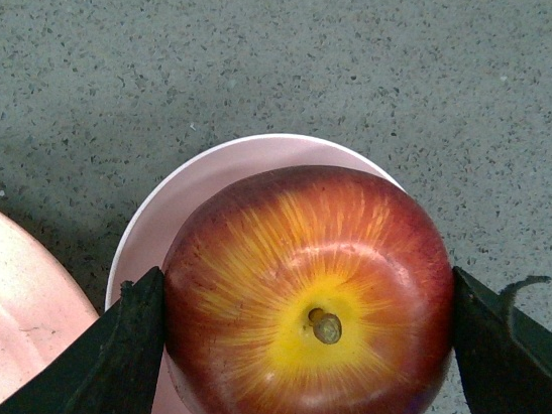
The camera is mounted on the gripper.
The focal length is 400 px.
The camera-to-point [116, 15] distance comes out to one hundred eighty-nine millimetres.
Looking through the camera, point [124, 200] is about one hundred sixty-nine millimetres away.
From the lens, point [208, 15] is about two hundred one millimetres away.
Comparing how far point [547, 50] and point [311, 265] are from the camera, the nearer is point [311, 265].
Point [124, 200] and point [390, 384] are one hundred twenty-eight millimetres apart.
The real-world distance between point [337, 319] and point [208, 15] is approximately one hundred seventy-four millimetres.
